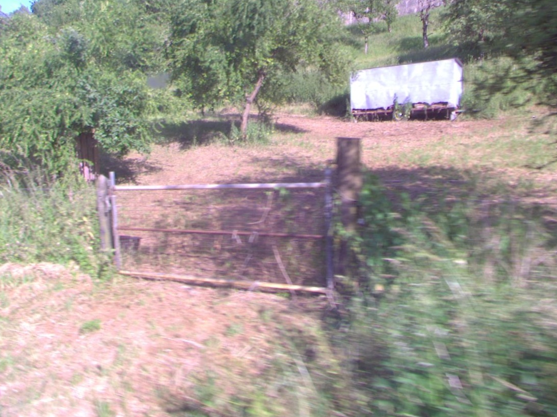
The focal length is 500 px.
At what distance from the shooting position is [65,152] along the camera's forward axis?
12094 mm

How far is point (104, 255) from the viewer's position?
5.94 m

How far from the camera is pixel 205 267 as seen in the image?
6.94m

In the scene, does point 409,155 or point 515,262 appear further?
point 409,155

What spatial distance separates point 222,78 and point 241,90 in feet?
6.67

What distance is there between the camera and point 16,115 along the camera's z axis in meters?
10.5

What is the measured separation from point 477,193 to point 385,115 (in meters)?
13.6

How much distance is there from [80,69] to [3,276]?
7.75 metres

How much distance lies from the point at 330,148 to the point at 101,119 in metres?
8.10

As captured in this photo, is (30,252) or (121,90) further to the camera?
(121,90)

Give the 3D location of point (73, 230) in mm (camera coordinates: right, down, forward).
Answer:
(-2819, 279, 6910)

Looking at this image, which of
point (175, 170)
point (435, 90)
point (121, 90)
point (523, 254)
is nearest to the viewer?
point (523, 254)

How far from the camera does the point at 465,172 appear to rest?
1235cm

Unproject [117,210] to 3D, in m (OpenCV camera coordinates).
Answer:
(-2.11, 0.02, 6.53)

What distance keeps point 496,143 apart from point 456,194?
20.7 feet

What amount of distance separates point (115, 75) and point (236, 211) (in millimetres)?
5624

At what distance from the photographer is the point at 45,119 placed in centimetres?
1128

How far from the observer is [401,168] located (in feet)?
46.1

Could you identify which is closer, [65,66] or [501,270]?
[501,270]

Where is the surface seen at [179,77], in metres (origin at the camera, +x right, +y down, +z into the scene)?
(-3.66, -4.68, 18.24)

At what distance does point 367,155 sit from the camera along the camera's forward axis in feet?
53.1

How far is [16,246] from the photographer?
22.5 feet

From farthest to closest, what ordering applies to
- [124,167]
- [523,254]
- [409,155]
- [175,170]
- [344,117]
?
[344,117]
[124,167]
[175,170]
[409,155]
[523,254]
